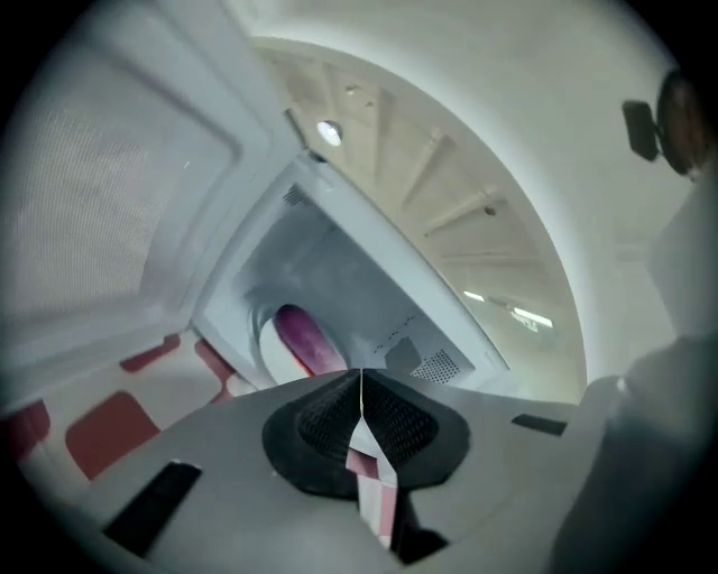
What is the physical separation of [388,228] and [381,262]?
29 mm

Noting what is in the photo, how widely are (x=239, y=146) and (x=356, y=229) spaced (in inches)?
3.92

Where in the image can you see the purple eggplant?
(300, 335)

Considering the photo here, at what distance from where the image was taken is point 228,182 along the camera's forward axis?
0.279 ft

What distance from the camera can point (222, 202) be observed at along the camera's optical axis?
93 millimetres

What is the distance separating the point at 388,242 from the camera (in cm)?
13.4

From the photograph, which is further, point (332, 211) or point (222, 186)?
point (332, 211)

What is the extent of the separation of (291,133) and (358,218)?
0.080m

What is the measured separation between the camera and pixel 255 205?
0.120 m

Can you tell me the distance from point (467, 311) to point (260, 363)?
22.6 centimetres

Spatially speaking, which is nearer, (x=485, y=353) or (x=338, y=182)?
(x=338, y=182)

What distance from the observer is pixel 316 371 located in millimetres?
198

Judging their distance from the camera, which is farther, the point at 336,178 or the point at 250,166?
the point at 336,178

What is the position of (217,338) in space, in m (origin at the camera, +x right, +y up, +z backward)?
(-0.161, -0.059, -0.154)

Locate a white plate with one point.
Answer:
[266,343]

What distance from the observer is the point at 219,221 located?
0.102 meters

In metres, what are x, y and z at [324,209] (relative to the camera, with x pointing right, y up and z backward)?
(-0.029, 0.063, -0.131)

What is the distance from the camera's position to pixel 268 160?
0.096 metres

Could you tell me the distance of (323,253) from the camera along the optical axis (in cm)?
36.5
